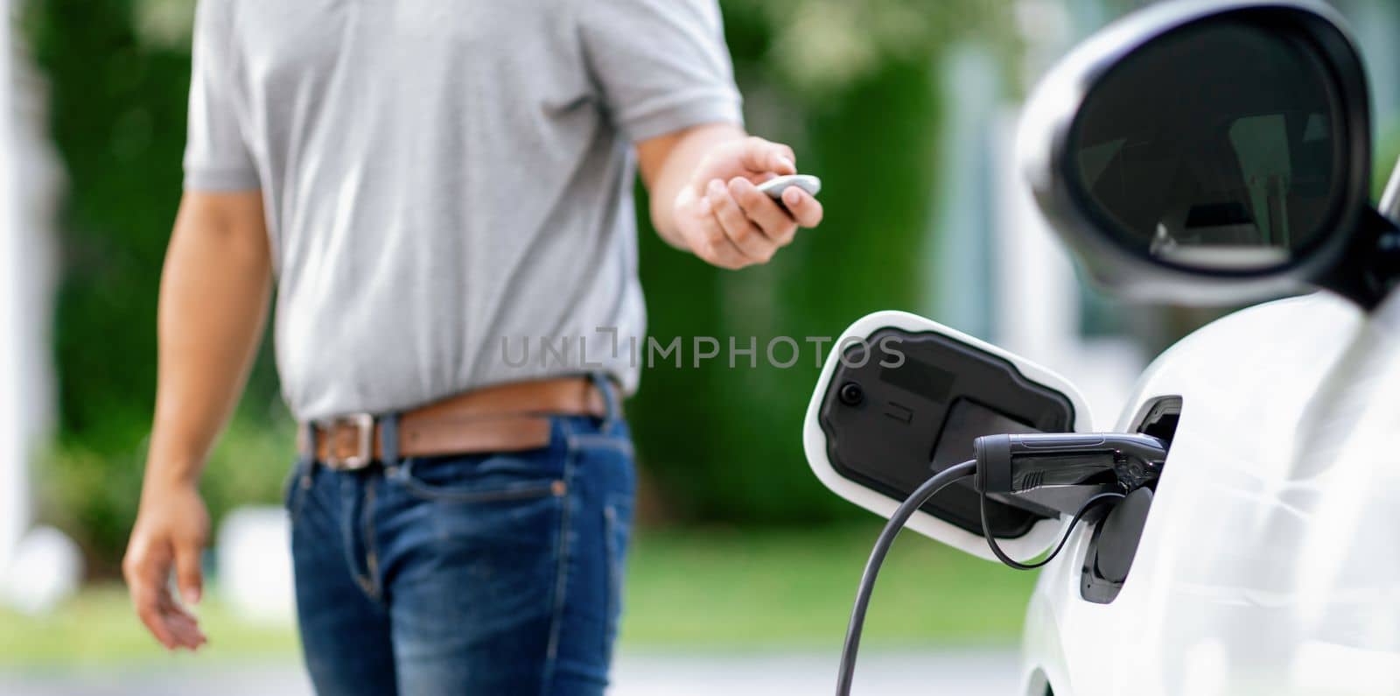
Which is at a greater distance from the camera, the charging port near [1126, 516] or the brown leather belt near [459, 422]? Answer: The brown leather belt
What is the true length of the charging port near [1126, 516], not its size in pixels? Answer: 0.6 ft
How far into the scene is the charging connector near [1061, 475], counting from the camera? Answer: 6.3 ft
